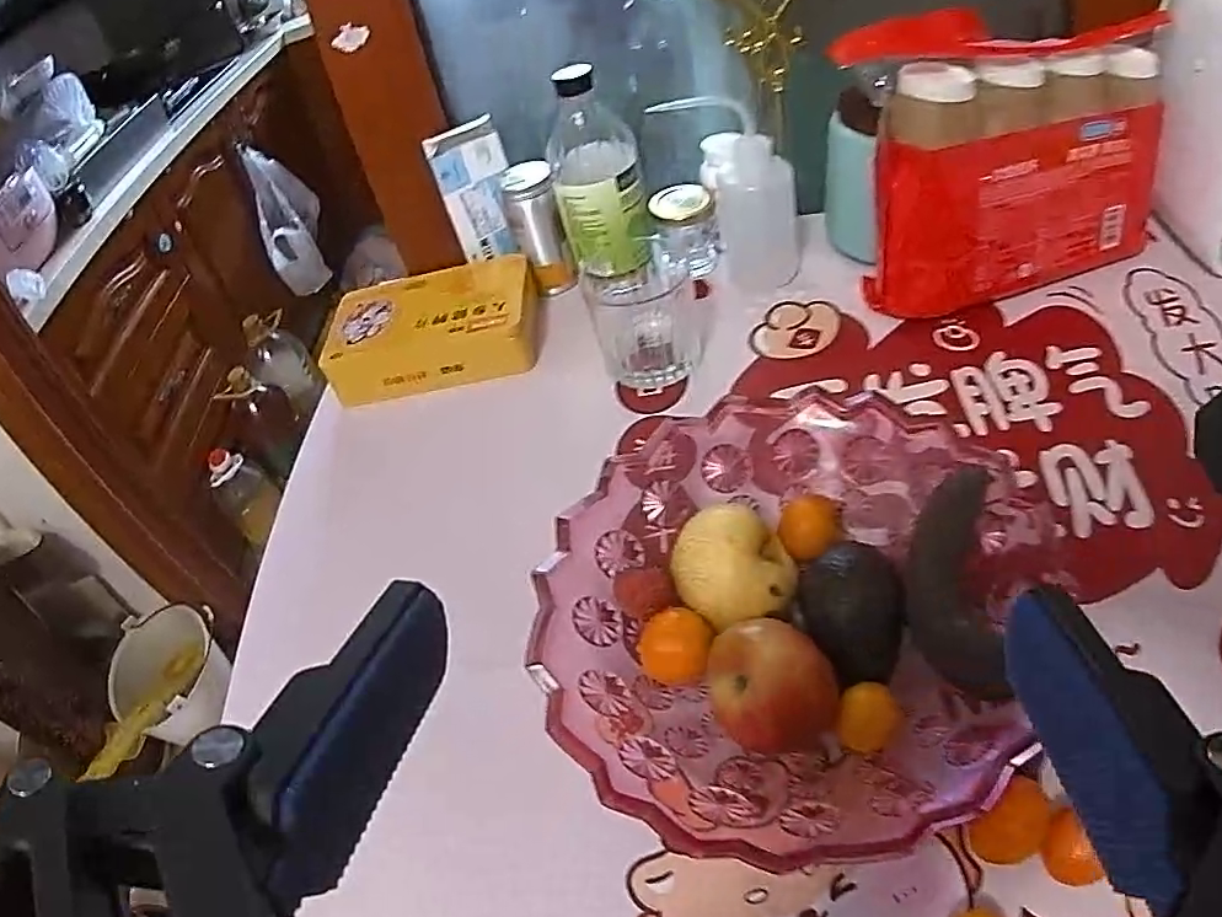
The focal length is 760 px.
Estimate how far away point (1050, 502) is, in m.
0.454
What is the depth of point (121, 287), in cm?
106.8
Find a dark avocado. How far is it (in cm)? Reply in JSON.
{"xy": [847, 588], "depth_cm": 37.4}
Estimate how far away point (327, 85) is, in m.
1.779
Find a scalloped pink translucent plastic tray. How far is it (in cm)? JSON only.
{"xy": [649, 744], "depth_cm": 33.9}
